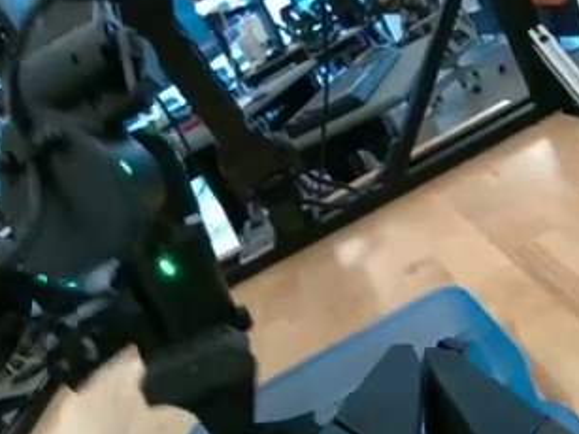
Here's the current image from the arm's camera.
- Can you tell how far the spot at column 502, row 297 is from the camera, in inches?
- roughly 17.9 inches
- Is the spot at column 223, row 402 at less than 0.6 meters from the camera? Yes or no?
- yes
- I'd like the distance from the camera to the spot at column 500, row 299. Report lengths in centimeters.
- roughly 45.3 centimeters
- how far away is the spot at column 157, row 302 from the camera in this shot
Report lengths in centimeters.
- roughly 34.1 centimeters
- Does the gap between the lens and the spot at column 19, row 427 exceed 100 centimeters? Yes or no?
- no
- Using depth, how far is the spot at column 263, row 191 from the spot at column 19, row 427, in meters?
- roughly 0.410 meters
